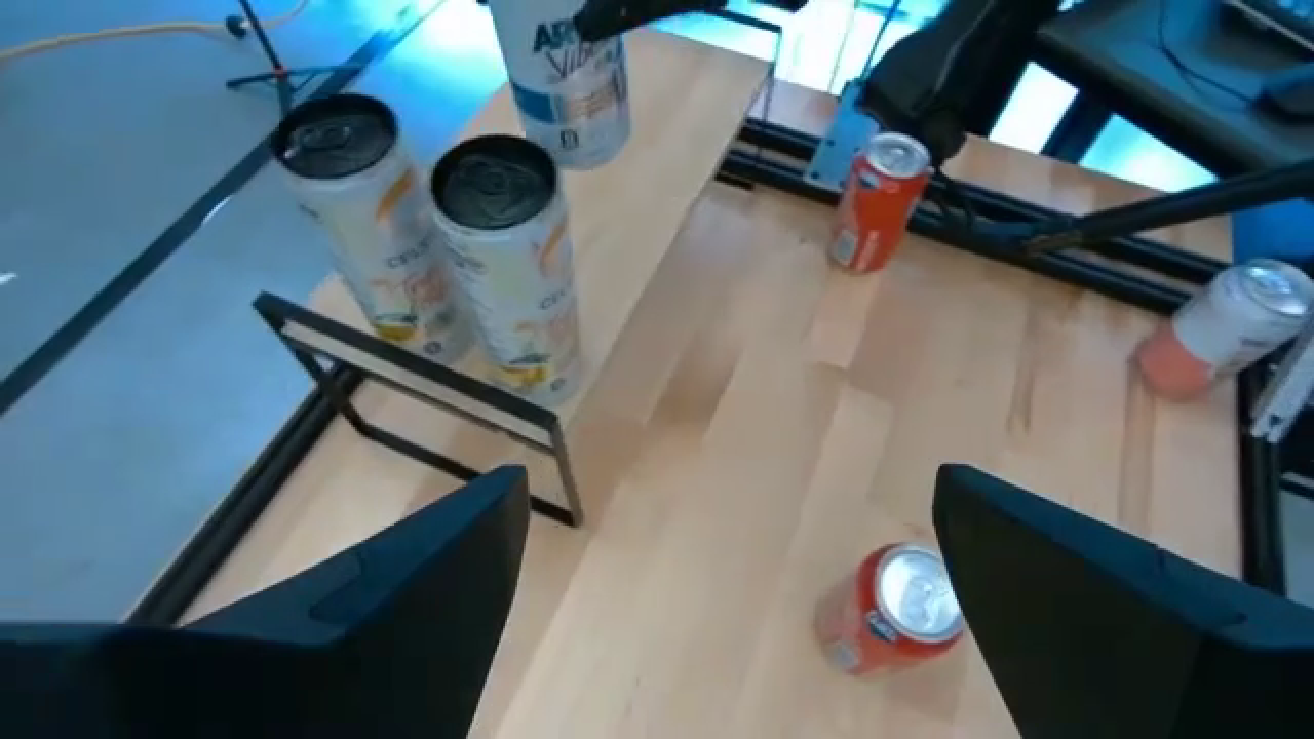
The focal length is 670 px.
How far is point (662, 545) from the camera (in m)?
0.504
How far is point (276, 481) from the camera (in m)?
0.511
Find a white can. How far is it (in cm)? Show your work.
Pixel: (563, 70)
Edge pixels: (514, 91), (623, 62)
Size in pixels = √((623 − 514)² + (91 − 62)²) = 113 px
Real size ≈ 5.4 cm
Distance from the camera = focal length × real size / size in pixels = 670 × 5.4 / 113 = 32.0 cm
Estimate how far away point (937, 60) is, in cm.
55.4
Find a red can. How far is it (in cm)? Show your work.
Pixel: (887, 625)
Edge pixels: (866, 560), (903, 664)
Size in pixels = √((903 − 866)² + (664 − 560)²) = 110 px
Real size ≈ 6.2 cm
Distance from the camera = focal length × real size / size in pixels = 670 × 6.2 / 110 = 37.8 cm
